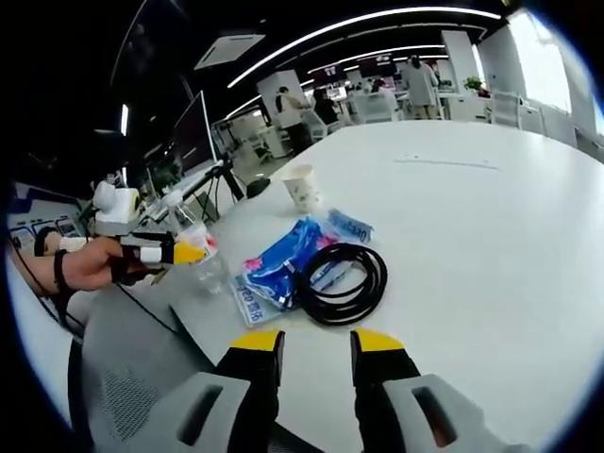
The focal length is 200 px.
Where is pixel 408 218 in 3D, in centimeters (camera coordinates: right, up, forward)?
(15.2, 2.8, 29.1)

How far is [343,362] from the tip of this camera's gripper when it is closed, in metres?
0.080

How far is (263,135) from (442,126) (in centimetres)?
387.0

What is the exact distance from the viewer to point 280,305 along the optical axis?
226 millimetres

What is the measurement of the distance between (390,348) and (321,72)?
3955 mm

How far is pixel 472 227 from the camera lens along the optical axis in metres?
0.224

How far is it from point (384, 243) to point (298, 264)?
12.3cm

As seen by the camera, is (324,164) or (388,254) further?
(324,164)

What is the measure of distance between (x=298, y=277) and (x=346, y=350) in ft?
0.339

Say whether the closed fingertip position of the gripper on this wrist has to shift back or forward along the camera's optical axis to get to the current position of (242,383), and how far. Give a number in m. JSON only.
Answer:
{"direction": "back", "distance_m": 0.076}

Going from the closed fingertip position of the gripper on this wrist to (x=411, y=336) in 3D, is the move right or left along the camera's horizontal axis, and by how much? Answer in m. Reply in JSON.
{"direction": "right", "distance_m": 0.085}

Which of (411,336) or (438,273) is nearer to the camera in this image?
(411,336)

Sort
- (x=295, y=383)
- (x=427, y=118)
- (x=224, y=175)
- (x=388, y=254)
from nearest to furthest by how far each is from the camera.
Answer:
(x=295, y=383) < (x=388, y=254) < (x=224, y=175) < (x=427, y=118)

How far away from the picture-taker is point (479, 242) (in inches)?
7.92

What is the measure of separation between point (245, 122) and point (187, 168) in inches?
181.13

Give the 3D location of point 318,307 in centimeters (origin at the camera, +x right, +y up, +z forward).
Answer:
(0.7, -7.9, 21.2)

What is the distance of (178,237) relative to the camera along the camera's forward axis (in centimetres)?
24.0

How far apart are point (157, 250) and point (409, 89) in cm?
299.6

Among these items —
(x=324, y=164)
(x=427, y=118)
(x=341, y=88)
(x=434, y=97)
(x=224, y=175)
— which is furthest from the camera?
(x=341, y=88)

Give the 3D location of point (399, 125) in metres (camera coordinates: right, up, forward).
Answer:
(0.424, 0.541, 0.792)

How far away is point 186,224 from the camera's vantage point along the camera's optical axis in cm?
24.4

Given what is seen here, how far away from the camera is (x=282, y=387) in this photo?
16.0cm

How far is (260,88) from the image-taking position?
397.6cm

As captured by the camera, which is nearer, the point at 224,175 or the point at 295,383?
the point at 295,383

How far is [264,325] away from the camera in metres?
0.230

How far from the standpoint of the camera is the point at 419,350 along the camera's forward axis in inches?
5.73

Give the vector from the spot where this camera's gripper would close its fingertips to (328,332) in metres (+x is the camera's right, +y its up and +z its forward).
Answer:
(0.007, -0.049, 0.070)
